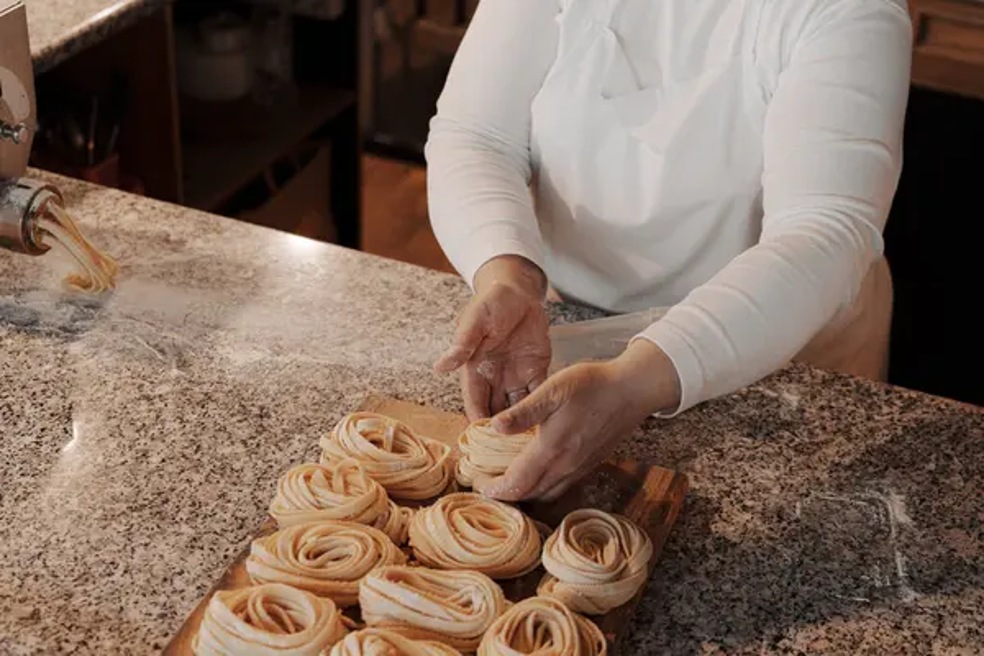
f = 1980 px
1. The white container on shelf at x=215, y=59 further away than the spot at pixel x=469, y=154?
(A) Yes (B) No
A
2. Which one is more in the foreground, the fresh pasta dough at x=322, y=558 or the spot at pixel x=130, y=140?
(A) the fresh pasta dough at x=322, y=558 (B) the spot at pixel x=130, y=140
A
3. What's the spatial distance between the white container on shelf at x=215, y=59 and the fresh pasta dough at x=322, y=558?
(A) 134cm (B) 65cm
A
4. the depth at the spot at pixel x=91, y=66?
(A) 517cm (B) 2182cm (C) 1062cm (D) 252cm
D
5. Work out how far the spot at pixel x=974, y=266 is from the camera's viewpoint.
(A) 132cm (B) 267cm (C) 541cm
B
